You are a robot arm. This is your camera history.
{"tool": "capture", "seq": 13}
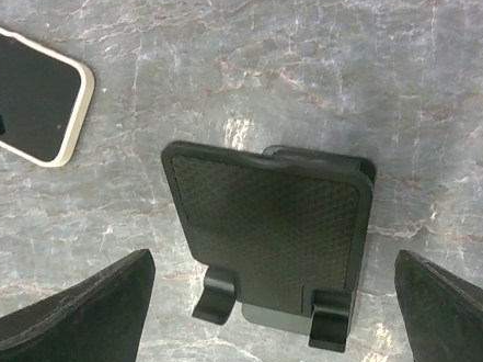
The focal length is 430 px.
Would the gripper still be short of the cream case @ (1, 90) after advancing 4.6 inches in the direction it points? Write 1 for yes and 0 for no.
1
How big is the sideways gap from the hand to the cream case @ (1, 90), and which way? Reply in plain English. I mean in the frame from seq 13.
7.5 inches to the left, more or less.
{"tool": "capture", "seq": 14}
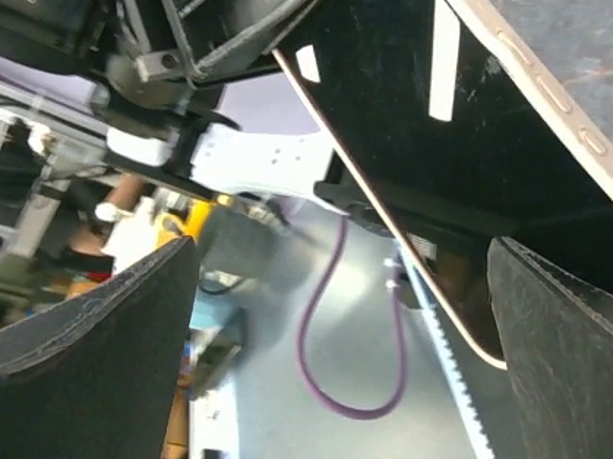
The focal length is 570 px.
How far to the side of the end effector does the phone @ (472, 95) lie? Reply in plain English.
1.2 inches to the right to line up with the phone @ (472, 95).
